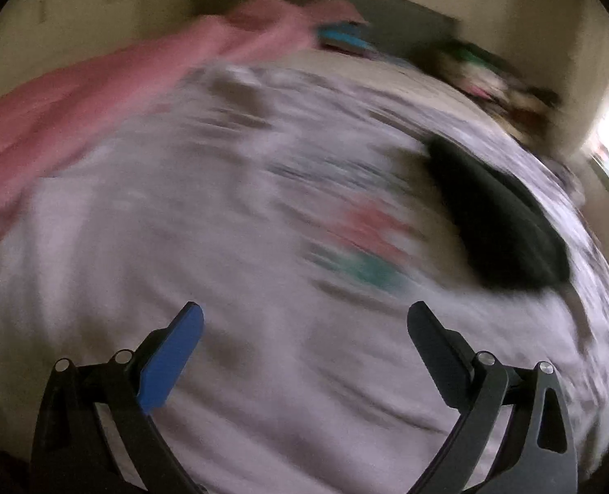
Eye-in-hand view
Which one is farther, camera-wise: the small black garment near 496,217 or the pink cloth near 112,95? the pink cloth
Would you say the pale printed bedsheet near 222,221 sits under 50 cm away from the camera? yes
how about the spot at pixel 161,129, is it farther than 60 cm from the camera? no
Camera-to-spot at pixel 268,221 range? ~22.1 cm
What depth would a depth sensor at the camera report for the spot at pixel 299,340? ~15.4 cm
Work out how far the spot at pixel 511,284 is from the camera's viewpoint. ~20.6 cm
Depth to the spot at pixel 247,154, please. ~26.7 cm
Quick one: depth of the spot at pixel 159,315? ~14.4 cm
